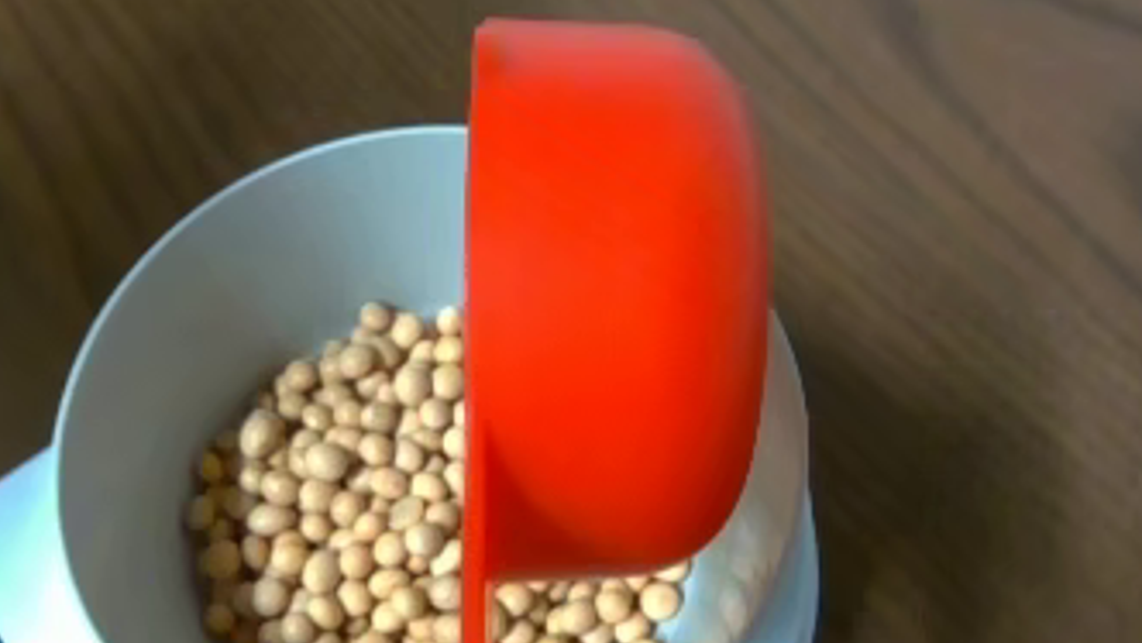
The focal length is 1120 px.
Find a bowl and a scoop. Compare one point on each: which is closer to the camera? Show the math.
Bowl: at (328, 235), depth ≈ 21.1 cm
Scoop: at (620, 211), depth ≈ 9.8 cm
Compare the depths: 9.8 < 21.1
Answer: scoop
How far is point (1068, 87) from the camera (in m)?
0.299
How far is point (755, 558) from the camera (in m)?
0.171
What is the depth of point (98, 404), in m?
0.187
